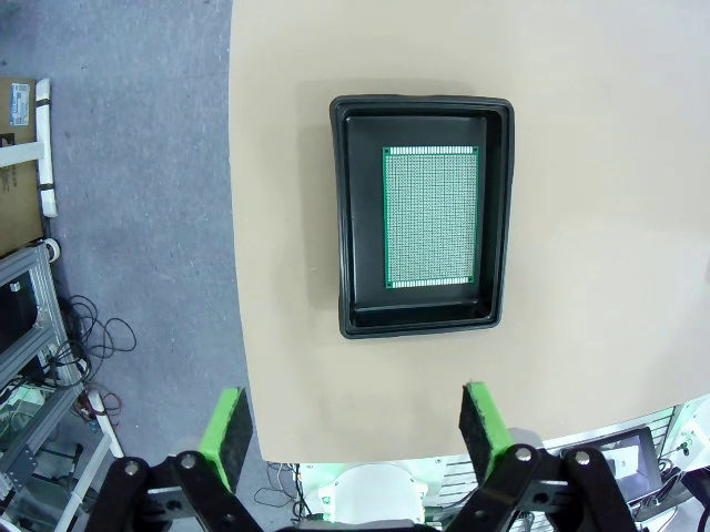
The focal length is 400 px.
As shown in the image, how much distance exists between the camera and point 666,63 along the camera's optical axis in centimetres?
28.0

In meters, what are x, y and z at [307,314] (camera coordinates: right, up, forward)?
(-0.042, -0.038, 0.351)

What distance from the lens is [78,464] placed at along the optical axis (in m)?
1.507

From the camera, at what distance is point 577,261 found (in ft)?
1.148

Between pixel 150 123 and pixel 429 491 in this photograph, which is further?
pixel 150 123

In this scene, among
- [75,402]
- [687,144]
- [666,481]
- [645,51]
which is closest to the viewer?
[645,51]

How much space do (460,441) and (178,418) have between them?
1.387 metres

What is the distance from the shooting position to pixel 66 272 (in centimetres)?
119.7

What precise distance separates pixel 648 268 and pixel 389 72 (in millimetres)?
344

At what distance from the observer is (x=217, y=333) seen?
1.311 metres

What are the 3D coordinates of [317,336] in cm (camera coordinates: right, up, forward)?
(-3.4, -5.9, 35.9)

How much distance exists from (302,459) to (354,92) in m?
0.377

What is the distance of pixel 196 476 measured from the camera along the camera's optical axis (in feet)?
0.294

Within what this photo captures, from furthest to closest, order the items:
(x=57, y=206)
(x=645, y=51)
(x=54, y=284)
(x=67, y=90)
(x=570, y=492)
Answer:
(x=54, y=284)
(x=57, y=206)
(x=67, y=90)
(x=645, y=51)
(x=570, y=492)

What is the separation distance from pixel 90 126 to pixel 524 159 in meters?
1.283

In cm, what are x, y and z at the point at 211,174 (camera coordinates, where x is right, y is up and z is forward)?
(-43.1, 29.0, 112.2)

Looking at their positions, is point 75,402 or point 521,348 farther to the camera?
point 75,402

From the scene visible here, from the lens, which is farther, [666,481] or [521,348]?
[666,481]

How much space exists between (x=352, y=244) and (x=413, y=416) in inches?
7.96

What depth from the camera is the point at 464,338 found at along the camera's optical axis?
370 millimetres

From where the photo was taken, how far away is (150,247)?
119.0 cm

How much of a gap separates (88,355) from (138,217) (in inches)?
25.63

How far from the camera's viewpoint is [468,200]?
1.052 ft
